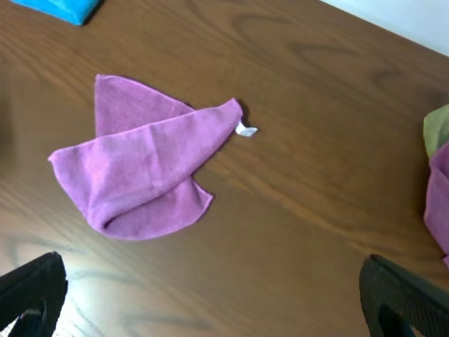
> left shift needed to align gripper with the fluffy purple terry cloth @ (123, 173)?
Yep
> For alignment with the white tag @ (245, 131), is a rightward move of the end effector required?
Yep
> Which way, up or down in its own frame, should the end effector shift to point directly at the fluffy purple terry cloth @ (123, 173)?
Down
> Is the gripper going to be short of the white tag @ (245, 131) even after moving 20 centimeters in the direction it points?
Yep
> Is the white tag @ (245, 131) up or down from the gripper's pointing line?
Down
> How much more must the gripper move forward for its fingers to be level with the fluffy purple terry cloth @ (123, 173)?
31.1 centimeters
